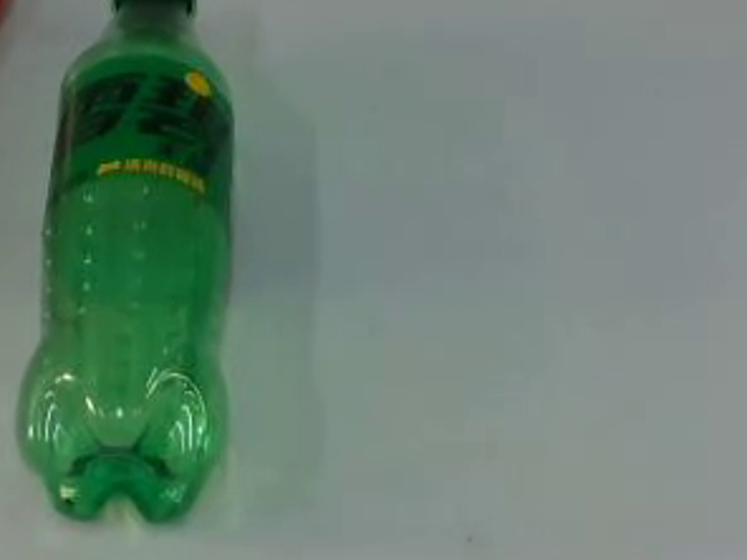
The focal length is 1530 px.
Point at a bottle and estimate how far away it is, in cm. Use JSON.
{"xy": [124, 404], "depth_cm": 44.1}
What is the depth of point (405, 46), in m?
0.612
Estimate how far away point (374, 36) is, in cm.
61.6
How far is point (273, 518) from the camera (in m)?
0.468
